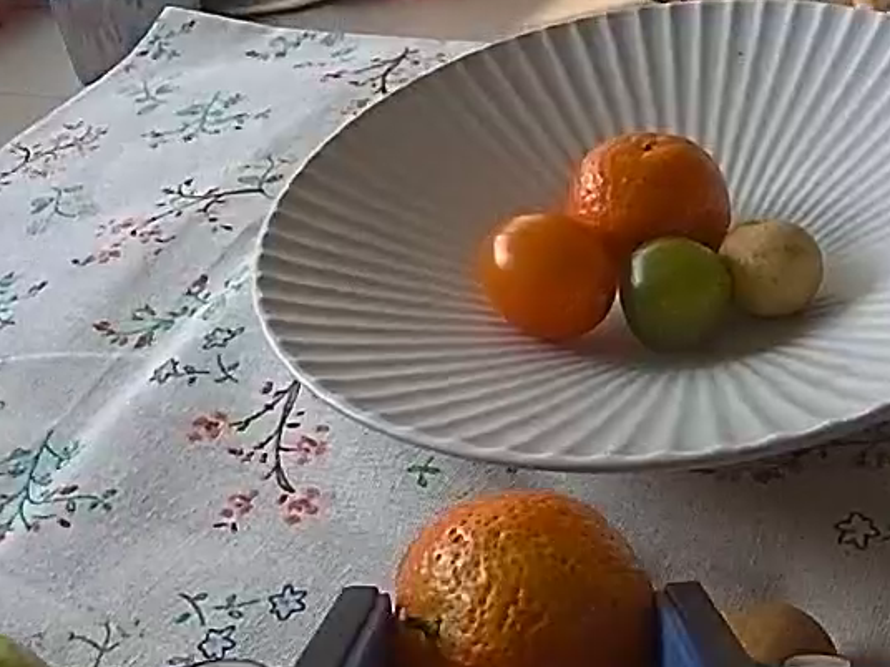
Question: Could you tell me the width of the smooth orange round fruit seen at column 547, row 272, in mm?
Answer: Approximately 34 millimetres

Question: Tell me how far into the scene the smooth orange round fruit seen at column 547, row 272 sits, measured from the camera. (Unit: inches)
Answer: Approximately 11.7 inches

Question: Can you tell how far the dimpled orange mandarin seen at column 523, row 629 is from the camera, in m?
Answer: Approximately 0.136 metres

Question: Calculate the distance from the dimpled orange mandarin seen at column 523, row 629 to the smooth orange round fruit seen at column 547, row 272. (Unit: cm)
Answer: Approximately 17.0 centimetres

